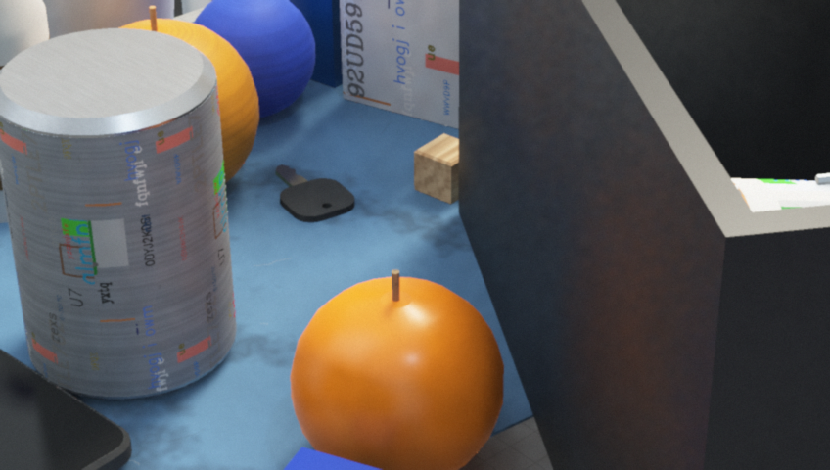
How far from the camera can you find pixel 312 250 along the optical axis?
683mm

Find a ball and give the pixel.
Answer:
(266, 46)

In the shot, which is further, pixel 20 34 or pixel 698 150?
pixel 20 34

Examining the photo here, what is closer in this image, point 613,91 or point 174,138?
point 613,91

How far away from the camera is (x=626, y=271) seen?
44.8cm

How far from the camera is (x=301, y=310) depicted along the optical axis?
0.646 meters

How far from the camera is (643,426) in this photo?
17.59 inches

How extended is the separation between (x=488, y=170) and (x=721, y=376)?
255 mm

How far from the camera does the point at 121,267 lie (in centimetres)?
56.8

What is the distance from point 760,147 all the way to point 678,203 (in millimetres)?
318

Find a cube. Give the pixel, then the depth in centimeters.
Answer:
(438, 168), 70.6 centimeters

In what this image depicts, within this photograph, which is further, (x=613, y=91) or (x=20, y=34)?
(x=20, y=34)

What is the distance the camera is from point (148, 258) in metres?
0.569

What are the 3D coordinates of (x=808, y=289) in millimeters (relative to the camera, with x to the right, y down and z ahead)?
(85, 12, 375)

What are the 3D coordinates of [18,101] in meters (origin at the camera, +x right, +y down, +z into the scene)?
(-0.126, -0.042, 0.553)

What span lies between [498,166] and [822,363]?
0.237 m

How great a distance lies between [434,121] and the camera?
0.770m

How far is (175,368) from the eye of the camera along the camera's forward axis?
23.43 inches

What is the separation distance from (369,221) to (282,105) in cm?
8.9
